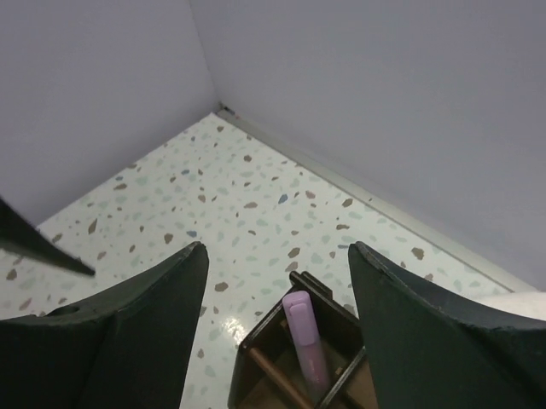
Q1. If the hand keeps moving straight where it points, how far until the fingertips are level with the purple marker near x=296, y=302? Report lengths in centimetres. Answer in JSON.
A1. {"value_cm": 3.7}

Q2. State whether the purple marker near x=296, y=302 appears left or right of the gripper. Answer in JSON.
A2. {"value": "right"}

